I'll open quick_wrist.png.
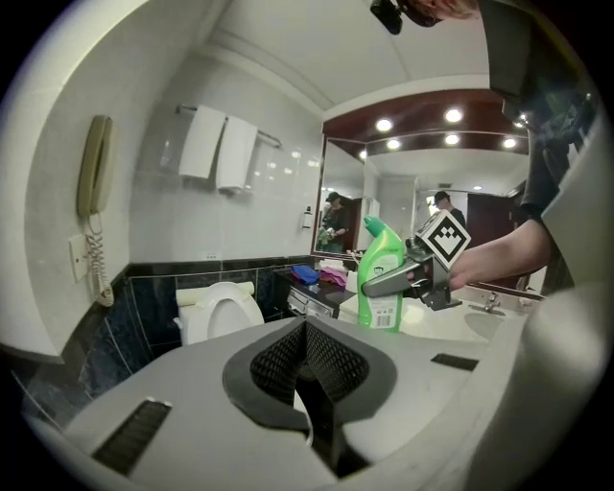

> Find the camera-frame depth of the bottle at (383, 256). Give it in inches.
9.3 in
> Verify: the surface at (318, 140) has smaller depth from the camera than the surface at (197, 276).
no
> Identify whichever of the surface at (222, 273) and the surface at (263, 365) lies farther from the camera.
the surface at (222, 273)
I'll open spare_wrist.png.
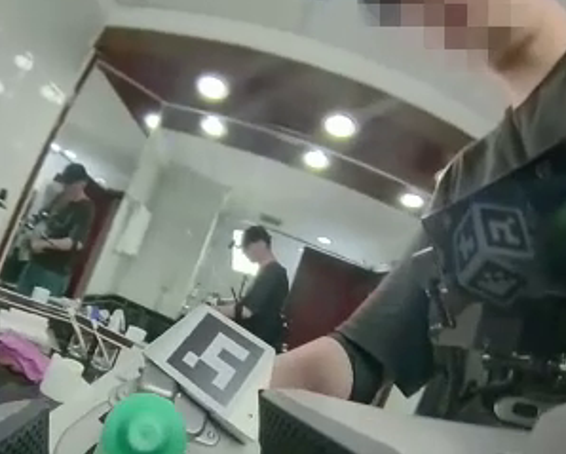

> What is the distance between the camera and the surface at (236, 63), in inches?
39.1 in
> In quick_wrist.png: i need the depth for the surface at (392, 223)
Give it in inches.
85.6 in
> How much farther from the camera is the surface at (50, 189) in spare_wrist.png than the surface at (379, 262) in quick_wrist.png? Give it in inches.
24.9 in
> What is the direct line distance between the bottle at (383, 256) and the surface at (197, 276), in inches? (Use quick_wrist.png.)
32.4 in
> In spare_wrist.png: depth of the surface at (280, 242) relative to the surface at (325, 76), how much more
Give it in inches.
62.9 in
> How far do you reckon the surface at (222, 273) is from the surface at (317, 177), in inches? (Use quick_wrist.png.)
39.6 in
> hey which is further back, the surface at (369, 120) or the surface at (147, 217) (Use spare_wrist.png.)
the surface at (147, 217)
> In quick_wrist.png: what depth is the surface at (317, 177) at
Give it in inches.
45.3 in
